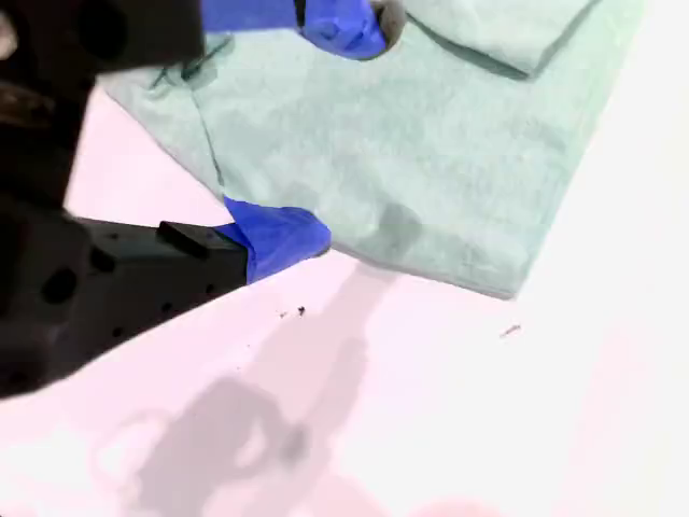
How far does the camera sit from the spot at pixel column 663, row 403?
121 mm
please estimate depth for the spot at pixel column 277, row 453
146 mm
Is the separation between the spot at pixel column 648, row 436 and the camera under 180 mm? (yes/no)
yes
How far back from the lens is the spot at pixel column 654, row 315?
127 mm
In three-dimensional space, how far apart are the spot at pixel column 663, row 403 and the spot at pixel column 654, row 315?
24 mm
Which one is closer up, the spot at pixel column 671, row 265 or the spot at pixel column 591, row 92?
the spot at pixel column 671, row 265
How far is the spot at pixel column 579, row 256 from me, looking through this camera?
137 mm
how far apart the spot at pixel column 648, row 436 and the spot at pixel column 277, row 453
103 mm
